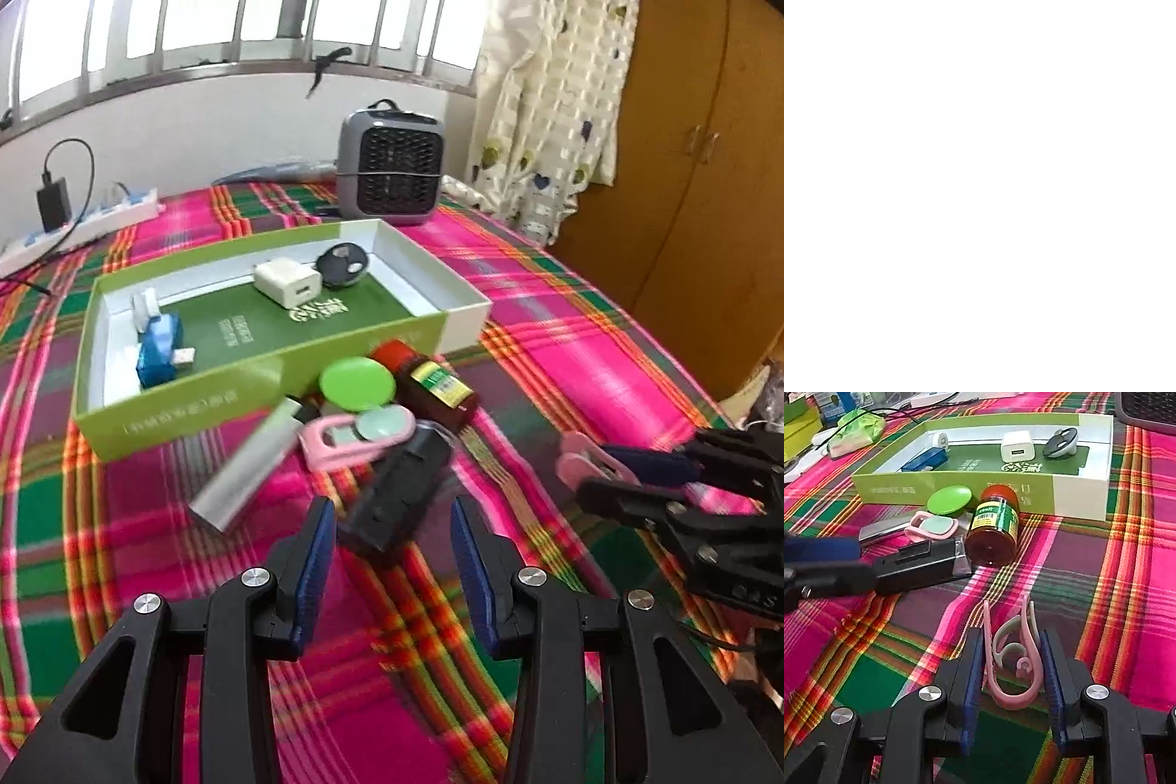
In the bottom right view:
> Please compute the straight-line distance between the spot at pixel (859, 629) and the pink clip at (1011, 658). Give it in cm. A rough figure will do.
About 11 centimeters apart.
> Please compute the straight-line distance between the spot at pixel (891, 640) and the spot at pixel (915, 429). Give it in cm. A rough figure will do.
About 28 centimeters apart.
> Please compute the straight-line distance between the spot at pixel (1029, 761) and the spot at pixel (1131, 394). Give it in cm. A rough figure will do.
About 37 centimeters apart.
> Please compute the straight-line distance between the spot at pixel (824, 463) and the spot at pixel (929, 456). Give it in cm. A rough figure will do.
About 30 centimeters apart.
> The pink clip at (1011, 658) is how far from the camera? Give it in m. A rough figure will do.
About 0.12 meters.
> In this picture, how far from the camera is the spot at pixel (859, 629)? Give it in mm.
I'd estimate 177 millimeters.
